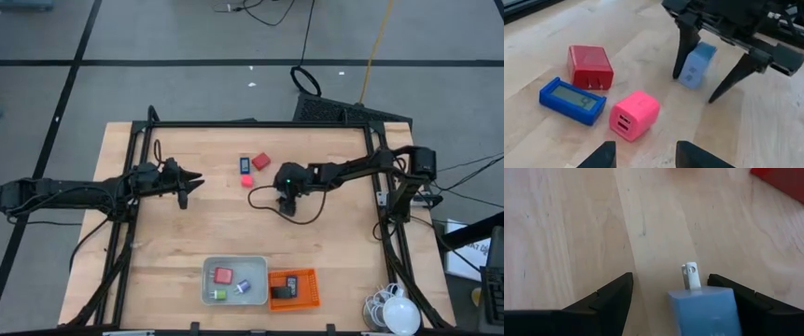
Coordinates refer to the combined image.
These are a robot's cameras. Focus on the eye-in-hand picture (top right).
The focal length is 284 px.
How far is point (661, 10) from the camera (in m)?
0.59
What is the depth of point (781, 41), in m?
0.61
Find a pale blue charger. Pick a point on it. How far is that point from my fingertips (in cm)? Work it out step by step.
Where the fingertips would meet: pixel (645, 150), depth ≈ 11.0 cm
Pale blue charger: pixel (697, 65), depth ≈ 36.4 cm
Ahead = object depth − fingertip depth = 36.4 − 11.0 = 25.4 cm
Right of the fingertips ≈ 9.1 cm
Down from the fingertips ≈ -6.5 cm
Total distance = √(ahead² + right² + down²) = √(25.4² + 9.1² + (-6.5)²) = 27.8 cm
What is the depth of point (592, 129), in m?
0.28
